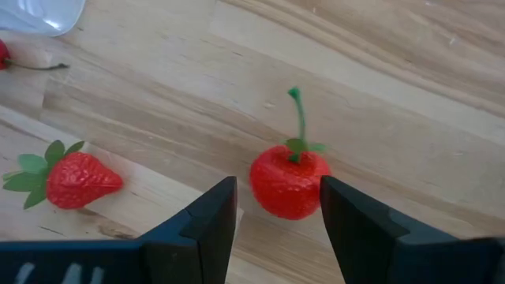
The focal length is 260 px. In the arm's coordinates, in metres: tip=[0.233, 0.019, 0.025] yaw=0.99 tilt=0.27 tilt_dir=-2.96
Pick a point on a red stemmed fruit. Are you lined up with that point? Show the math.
Red stemmed fruit: pixel (288, 181)
Where the gripper would land: (283, 178)
Gap right in the picture ≈ 0.002 m
Gap up in the picture ≈ -0.002 m
Picture right, in the arm's axes = (cos(yaw), sin(yaw)) = (cos(0.99), sin(0.99)) = (0.549, 0.836)
Picture up, in the arm's axes = (-sin(yaw), cos(yaw)) = (-0.836, 0.549)
Move = gap right * picture right + gap up * picture up = 0.002 * (0.549, 0.836) + (-0.002) * (-0.836, 0.549) = (0.003, 0.001) m
New position = tip + move = (0.233, 0.019) + (0.003, 0.001) = (0.236, 0.020) m
Distance to move = sqrt(0.003^2 + 0.001^2) = 0.003 m
Lined up (within 0.02 m)? 0.003 < 0.02, so yes
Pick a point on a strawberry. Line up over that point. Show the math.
Strawberry: pixel (70, 179)
Where the gripper would land: (283, 178)
Gap right in the picture ≈ -0.118 m
Gap up in the picture ≈ -0.008 m
Picture right, in the arm's axes = (cos(yaw), sin(yaw)) = (cos(0.99), sin(0.99)) = (0.549, 0.836)
Picture up, in the arm's axes = (-sin(yaw), cos(yaw)) = (-0.836, 0.549)
Move = gap right * picture right + gap up * picture up = -0.118 * (0.549, 0.836) + (-0.008) * (-0.836, 0.549) = (-0.058, -0.103) m
New position = tip + move = (0.233, 0.019) + (-0.058, -0.103) = (0.175, -0.084) m
Distance to move = sqrt((-0.058)^2 + (-0.103)^2) = 0.118 m
Already lined up (within 0.02 m)? 0.118 >= 0.02, so no
